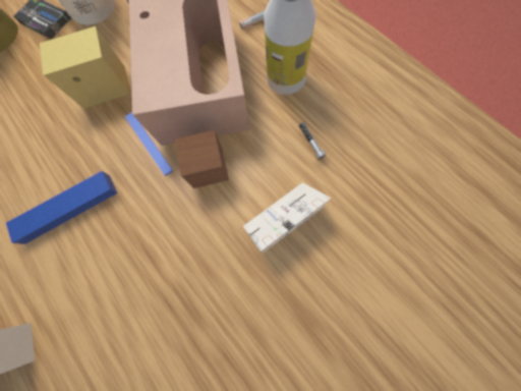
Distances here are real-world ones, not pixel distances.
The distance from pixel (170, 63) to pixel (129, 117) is 9.7cm.
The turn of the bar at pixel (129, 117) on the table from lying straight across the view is 53°.
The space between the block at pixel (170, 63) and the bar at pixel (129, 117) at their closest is 0.5cm.
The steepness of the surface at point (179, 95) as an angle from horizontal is 0°.
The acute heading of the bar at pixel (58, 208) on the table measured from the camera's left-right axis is 31°.
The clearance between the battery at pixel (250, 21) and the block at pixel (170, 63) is 1.3cm.
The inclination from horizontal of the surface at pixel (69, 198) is 0°.
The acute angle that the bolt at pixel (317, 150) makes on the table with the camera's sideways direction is 64°.
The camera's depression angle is 74°.
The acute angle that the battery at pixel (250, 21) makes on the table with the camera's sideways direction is 28°.
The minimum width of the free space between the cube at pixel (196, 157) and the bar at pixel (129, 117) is 2.0cm.
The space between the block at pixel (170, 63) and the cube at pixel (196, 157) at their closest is 1.7cm.
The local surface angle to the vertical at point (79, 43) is 90°.
